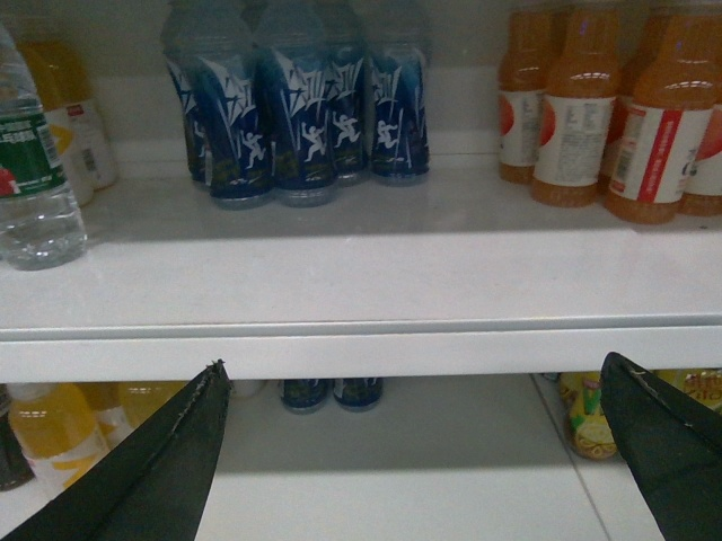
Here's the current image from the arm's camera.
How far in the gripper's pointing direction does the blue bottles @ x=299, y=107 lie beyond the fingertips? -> ~14.5 in.
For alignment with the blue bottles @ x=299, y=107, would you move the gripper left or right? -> Left.
